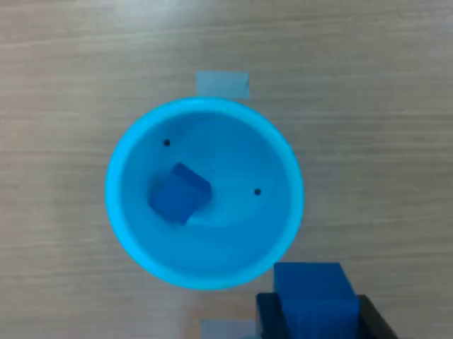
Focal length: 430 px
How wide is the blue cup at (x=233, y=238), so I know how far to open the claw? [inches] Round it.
4 in
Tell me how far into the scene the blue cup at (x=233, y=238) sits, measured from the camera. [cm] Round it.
27 cm
